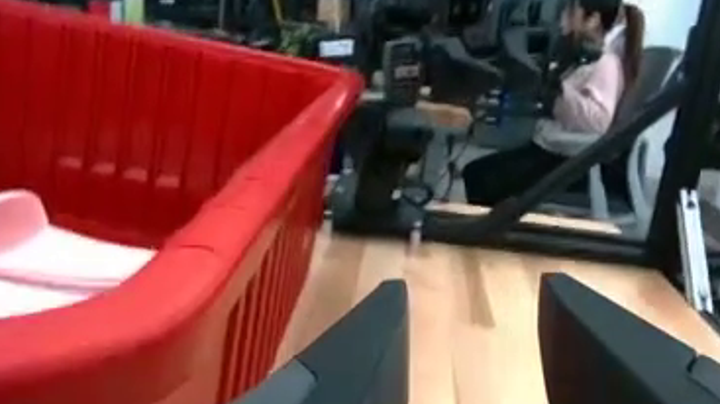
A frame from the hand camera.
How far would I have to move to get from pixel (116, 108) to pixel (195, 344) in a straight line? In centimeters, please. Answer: 55.8
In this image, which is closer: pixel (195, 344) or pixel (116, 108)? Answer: pixel (195, 344)
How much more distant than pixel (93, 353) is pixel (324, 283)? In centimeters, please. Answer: 51.8
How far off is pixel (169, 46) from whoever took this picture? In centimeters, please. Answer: 61.8
